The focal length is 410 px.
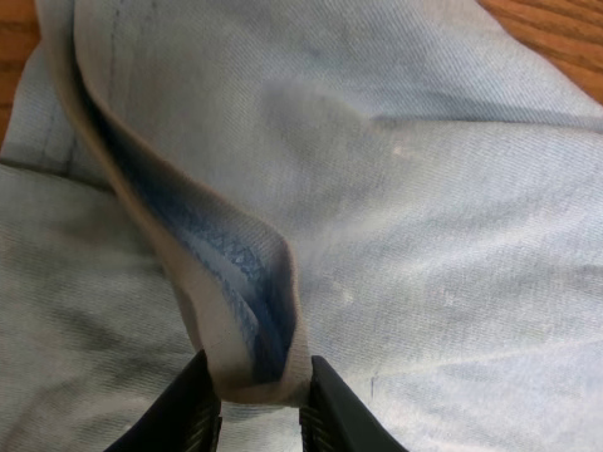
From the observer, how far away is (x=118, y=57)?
9.7 cm

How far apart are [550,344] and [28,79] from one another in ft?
0.58

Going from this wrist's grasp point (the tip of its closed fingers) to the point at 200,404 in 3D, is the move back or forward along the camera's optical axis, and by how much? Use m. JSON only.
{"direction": "back", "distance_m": 0.022}

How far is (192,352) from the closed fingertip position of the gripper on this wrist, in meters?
0.03

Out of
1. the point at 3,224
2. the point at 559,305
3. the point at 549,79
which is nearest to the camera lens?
the point at 3,224

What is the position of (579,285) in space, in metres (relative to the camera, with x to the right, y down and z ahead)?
(0.092, 0.020, 0.143)

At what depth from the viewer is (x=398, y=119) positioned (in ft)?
0.39

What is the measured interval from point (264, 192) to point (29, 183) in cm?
6.0

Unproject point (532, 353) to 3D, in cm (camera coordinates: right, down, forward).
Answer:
(7.9, 4.4, 14.8)

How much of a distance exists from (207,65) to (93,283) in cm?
6.5

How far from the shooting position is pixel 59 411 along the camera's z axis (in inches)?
4.34

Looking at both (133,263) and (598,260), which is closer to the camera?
(133,263)

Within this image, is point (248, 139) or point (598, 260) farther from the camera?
point (598, 260)

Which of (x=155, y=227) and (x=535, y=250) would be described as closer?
(x=155, y=227)

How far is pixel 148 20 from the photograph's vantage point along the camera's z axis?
97 mm

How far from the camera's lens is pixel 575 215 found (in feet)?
0.44

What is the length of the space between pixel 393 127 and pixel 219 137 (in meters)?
0.05

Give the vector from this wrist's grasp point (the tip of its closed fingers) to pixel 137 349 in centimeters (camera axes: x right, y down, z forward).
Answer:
(-3.7, 0.1, 1.7)

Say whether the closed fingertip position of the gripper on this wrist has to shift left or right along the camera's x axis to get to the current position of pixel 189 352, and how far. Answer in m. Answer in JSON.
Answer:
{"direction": "left", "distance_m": 0.023}

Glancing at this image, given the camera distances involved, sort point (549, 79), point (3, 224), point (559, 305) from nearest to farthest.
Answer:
point (3, 224) → point (549, 79) → point (559, 305)

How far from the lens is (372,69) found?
0.11 metres

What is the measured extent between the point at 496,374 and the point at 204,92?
0.14 metres

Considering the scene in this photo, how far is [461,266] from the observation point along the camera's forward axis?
0.434 feet

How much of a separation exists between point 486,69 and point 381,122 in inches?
1.20

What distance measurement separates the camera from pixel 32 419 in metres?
0.11

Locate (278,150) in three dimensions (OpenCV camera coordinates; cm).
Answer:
(-0.7, -2.1, 11.2)

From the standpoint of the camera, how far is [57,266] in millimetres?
103
